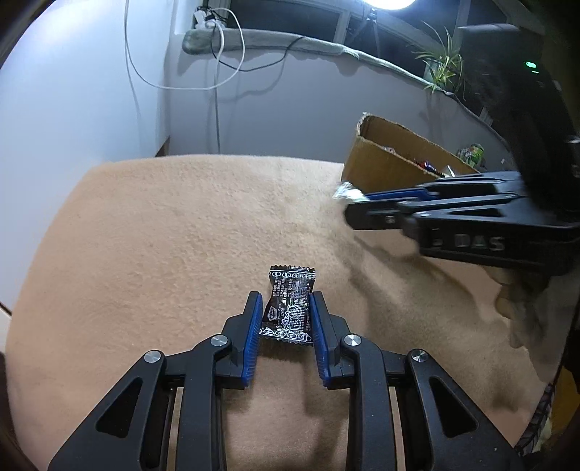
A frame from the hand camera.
| pixel 176,364 depth value | 6.5 cm |
| pixel 178,223 z-depth | 16.4 cm |
| pixel 311,283 distance from lens | 12.5 cm |
| pixel 146,238 distance from viewpoint | 14.9 cm |
